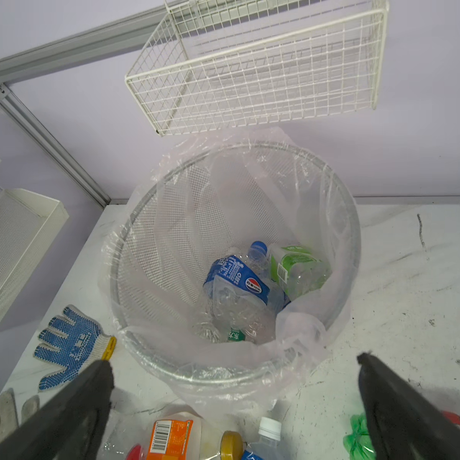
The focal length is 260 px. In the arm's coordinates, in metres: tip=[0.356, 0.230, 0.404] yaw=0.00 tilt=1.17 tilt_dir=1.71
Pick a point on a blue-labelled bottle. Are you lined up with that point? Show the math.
Blue-labelled bottle: pixel (238, 286)
Spot straight below the gripper: (310, 427)
Gap right in the picture ≈ -0.066 m
Gap up in the picture ≈ 0.155 m
Picture right, in the arm's axes = (cos(yaw), sin(yaw)) = (cos(0.00), sin(0.00)) = (1.000, 0.000)
Picture up, in the arm's axes = (-sin(yaw), cos(yaw)) = (0.000, 1.000)
Move = gap right * picture right + gap up * picture up = -0.066 * (1.000, 0.000) + 0.155 * (0.000, 1.000) = (-0.066, 0.155) m
New position = tip + move = (0.356, 0.230) + (-0.066, 0.155) = (0.290, 0.385) m
Length of the move = sqrt((-0.066)^2 + 0.155^2) = 0.168 m
Lined up (within 0.02 m)? 0.168 >= 0.02, so no
